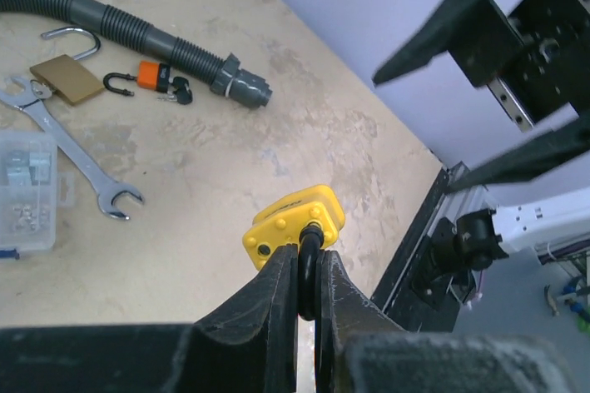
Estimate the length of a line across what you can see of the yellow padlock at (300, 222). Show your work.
Actual span ≈ 5.2 cm
Edges: (243, 242), (342, 209)
Span in the image = √((342 - 243)² + (242 - 209)²) = 104 px
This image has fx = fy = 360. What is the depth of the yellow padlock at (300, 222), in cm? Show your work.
Distance from the camera = focal length · actual span / span in the image = 360 · 5.2 / 104 = 18.0 cm
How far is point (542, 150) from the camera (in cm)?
21.1
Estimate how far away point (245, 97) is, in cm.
58.9
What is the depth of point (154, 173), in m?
0.491
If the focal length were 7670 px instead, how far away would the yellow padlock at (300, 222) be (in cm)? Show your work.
Distance from the camera = focal length · actual span / span in the image = 7670 · 5.2 / 104 = 383.5 cm
